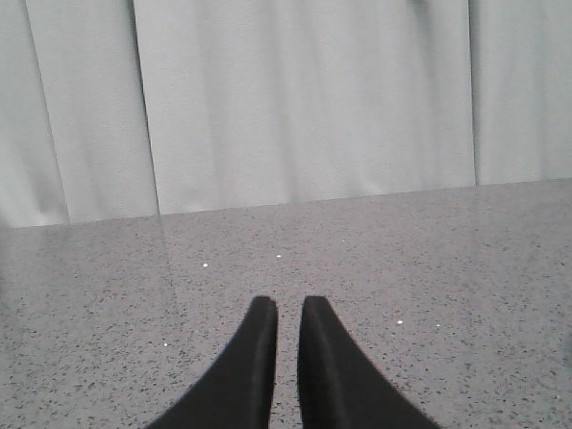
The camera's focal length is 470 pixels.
- What's the 3D distance the surface at column 219, row 249 to the surface at column 400, row 279? (Unit: cm) Answer in JSON.
- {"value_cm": 19.6}
- Note to self: check how much farther the surface at column 202, row 173 is from the camera than the surface at column 244, row 359. (Unit: cm) Answer in JSON.
- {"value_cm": 54.1}
- depth of the surface at column 518, row 307
(Unit: cm) Answer in JSON.
- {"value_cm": 34.1}
